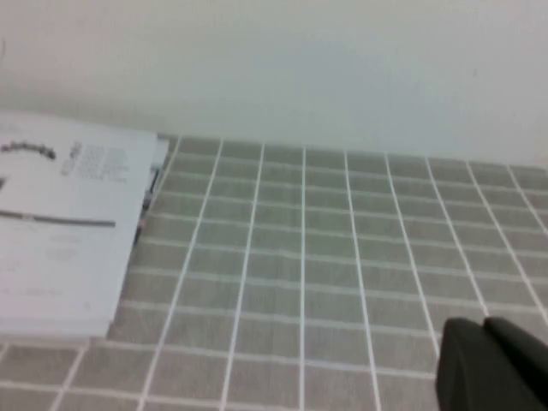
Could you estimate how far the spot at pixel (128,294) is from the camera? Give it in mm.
The camera is 378 mm from the spot at pixel (128,294).
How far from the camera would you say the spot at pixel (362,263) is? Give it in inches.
About 17.4 in from the camera.
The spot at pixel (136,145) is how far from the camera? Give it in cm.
53.6 cm or so.
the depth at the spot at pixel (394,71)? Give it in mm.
Its depth is about 541 mm.
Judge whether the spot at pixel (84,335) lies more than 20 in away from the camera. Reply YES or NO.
NO
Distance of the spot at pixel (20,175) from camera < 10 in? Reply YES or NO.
NO
